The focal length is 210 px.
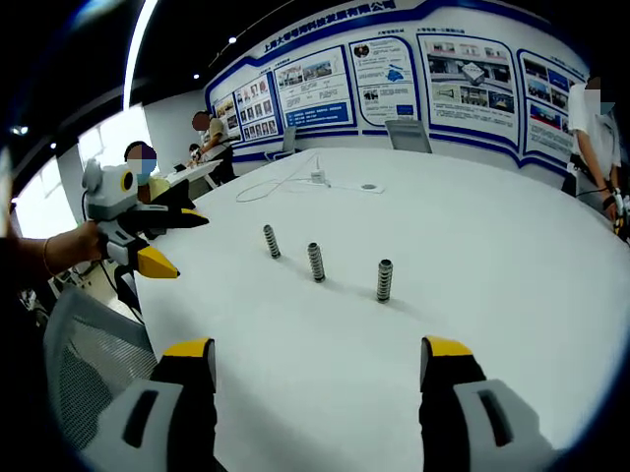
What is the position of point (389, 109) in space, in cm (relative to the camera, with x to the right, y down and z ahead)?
(73.3, -139.3, 174.1)

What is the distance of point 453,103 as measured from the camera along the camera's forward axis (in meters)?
1.291

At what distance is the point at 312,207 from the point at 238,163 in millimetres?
4184

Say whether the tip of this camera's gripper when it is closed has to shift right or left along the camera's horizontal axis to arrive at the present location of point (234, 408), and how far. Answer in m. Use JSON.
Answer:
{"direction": "left", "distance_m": 0.087}

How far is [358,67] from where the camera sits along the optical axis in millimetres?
1597

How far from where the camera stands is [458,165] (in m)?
0.678

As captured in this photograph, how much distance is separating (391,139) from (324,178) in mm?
928

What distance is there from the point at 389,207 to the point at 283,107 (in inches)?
112.89

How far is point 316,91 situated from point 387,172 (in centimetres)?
219.5

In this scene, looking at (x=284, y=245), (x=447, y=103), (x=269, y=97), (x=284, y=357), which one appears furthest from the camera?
(x=269, y=97)

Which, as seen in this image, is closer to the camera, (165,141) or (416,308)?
(416,308)

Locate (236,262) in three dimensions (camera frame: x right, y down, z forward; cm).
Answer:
(-14.7, 3.4, 35.1)

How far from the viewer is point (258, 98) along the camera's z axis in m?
2.630

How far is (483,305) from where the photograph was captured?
7.45 inches

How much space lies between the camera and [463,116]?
130.2 centimetres

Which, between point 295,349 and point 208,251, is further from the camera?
point 208,251

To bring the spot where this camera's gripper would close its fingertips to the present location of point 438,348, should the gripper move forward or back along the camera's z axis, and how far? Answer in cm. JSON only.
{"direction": "back", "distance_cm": 4.5}

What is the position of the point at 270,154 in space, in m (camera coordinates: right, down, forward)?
(-0.779, -1.418, 3.045)

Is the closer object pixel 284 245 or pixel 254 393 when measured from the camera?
pixel 254 393

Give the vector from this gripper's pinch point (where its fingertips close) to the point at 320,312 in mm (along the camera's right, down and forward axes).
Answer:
(-2, 21, 112)

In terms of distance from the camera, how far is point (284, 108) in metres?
2.493

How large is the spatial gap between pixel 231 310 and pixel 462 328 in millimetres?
291

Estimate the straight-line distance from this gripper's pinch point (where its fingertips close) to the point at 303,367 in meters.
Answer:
0.086

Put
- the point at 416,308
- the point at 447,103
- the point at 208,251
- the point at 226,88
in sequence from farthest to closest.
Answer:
the point at 226,88, the point at 447,103, the point at 208,251, the point at 416,308

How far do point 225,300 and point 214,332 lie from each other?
0.190ft

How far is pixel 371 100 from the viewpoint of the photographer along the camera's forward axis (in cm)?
178.6

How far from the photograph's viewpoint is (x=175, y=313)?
0.258 m
